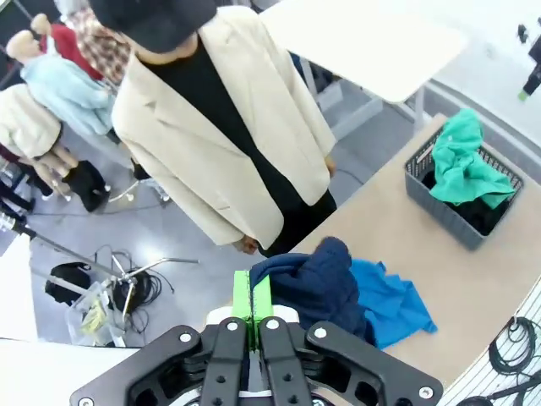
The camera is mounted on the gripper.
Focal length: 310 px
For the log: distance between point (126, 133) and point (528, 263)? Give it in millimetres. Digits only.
1051

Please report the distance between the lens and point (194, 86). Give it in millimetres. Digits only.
585

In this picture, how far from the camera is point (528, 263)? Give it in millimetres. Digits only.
612

